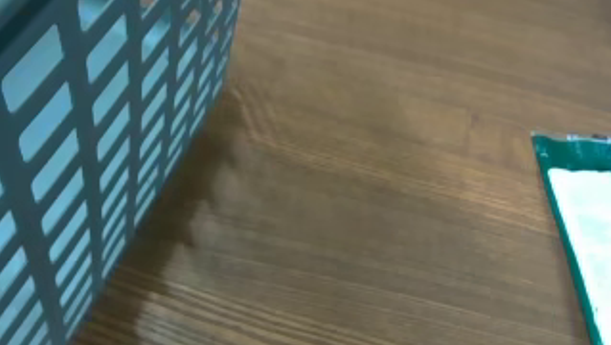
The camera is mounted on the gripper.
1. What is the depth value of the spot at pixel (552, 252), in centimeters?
44.6 cm
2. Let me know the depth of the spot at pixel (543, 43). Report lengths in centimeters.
59.0 cm
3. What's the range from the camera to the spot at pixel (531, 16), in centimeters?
61.3 cm
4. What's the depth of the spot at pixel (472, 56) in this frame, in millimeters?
564 mm
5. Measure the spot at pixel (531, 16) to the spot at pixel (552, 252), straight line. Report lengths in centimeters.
27.6 cm
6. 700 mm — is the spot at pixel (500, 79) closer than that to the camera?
Yep
